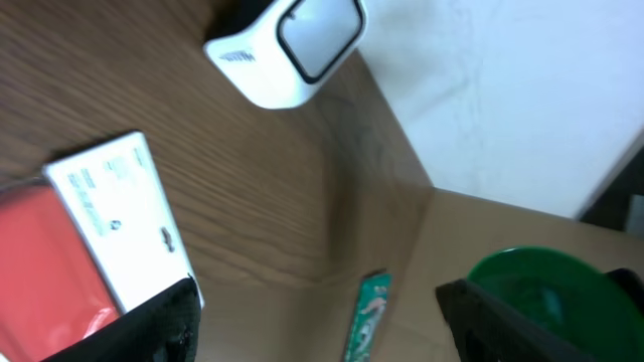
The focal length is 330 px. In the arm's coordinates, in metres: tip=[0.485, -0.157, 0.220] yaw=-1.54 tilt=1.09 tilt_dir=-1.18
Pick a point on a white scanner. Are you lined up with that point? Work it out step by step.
White scanner: pixel (287, 55)
Where the gripper would land, going straight down: (33, 213)
Error right in the picture ~ 0.148 m
Error up in the picture ~ 0.112 m
Picture right, in the arm's axes = (cos(yaw), sin(yaw)) = (cos(-1.54), sin(-1.54)) = (0.031, -1.000)
Picture up, in the arm's axes = (-sin(yaw), cos(yaw)) = (1.000, 0.031)
Move = error right * picture right + error up * picture up = 0.148 * (0.031, -1.000) + 0.112 * (1.000, 0.031) = (0.117, -0.145) m
New position = tip + move = (0.485, -0.157) + (0.117, -0.145) = (0.602, -0.302) m
Length of the move = sqrt(0.117**2 + (-0.145)**2) = 0.186 m
Lined up (within 0.02 m)? 0.186 >= 0.02, so no
